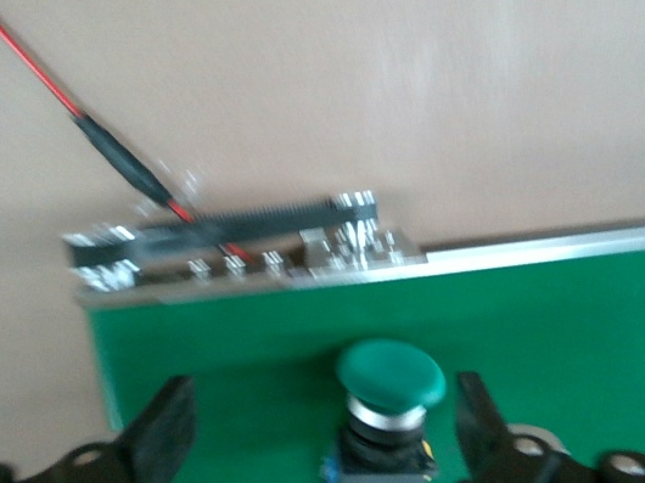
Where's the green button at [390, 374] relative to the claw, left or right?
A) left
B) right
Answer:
B) right
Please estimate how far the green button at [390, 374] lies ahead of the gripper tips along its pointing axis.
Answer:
17 mm
